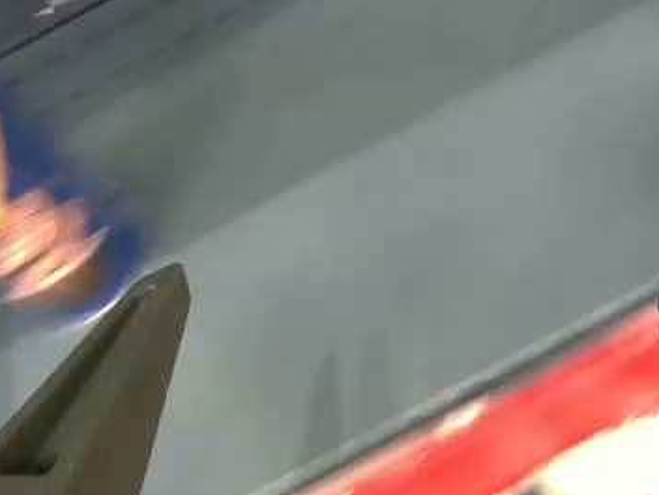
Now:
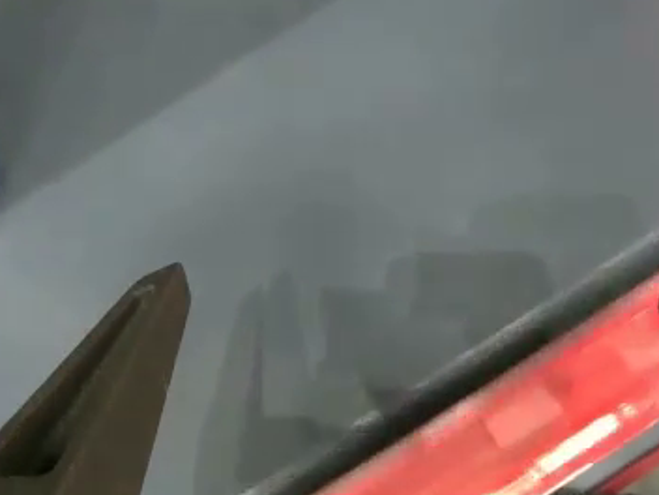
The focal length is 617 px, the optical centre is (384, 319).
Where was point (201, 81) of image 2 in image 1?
[301, 178]
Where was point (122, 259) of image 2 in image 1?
[232, 297]
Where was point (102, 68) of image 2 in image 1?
[231, 165]
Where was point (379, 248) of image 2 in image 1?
[416, 299]
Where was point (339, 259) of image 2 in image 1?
[387, 305]
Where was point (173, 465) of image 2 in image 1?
[254, 441]
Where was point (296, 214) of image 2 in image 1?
[360, 273]
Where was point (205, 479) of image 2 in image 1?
[276, 451]
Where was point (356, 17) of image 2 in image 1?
[416, 139]
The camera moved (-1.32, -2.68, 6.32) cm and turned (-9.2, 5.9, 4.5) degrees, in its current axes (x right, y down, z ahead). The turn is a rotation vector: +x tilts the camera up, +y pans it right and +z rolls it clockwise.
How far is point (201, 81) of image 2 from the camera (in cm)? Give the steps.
Same point in image 1: (301, 178)
Lens distortion: small
Corrected for the turn = (301, 178) rotated by (9.2, -5.9, -4.5) degrees = (213, 75)
Disparity in x = 213 − 201 = 12 px
Pixels from centre = 213 − 384 = -171 px
Depth = (focal length × move right − pixels from centre × move ahead) ÷ disparity = (617 × (-1.32) − (-171) × 6.32) ÷ 12 = (-814.44 − (-1080.72)) ÷ 12 = 266.28 ÷ 12 = 22.2 cm
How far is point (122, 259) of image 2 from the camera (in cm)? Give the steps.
Same point in image 1: (232, 297)
Lens distortion: small
Corrected for the turn = (232, 297) rotated by (9.2, -5.9, -4.5) degrees = (154, 209)
Disparity in y = 209 − 259 = -50 px
Pixels from centre = 209 − 319 = -110 px
Depth = (focal length × move down − pixels from centre × move ahead) ÷ disparity = (617 × (-2.68) − (-110) × 6.32) ÷ (-50) = (-1653.56 − (-695.2)) ÷ (-50) = -958.36 ÷ (-50) = 19.2 cm
